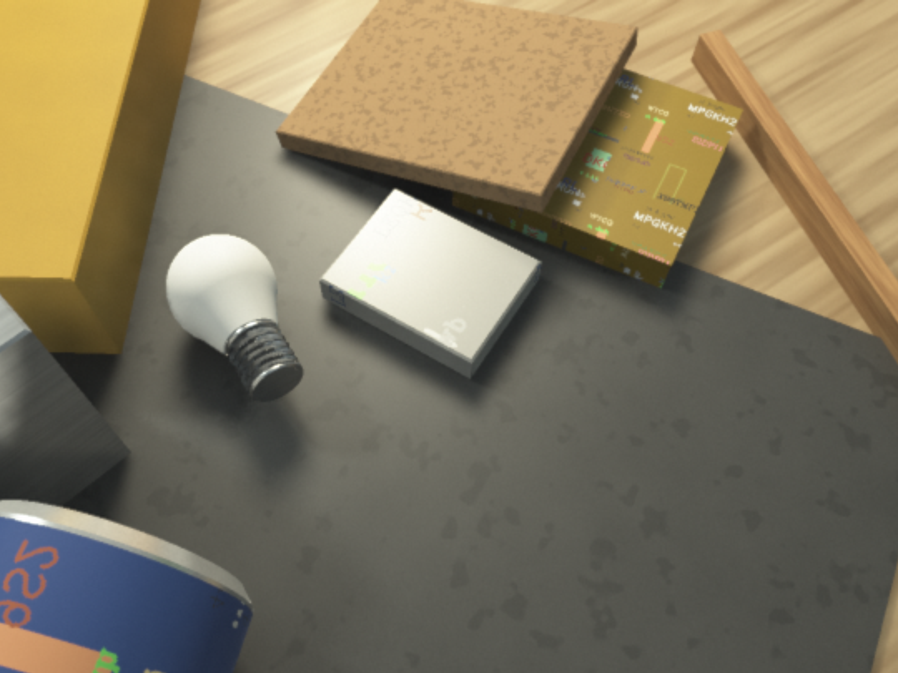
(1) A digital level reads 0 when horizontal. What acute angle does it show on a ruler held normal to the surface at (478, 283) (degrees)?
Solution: About 90 degrees.
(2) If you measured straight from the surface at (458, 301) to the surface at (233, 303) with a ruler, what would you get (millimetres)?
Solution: About 66 mm.
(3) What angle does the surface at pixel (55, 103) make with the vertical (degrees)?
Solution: About 90 degrees.
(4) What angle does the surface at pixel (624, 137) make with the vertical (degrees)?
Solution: About 90 degrees.
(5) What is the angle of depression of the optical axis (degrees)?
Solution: About 59 degrees.
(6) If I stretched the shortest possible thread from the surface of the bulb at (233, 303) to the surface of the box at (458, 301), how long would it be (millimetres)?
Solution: About 13 mm.
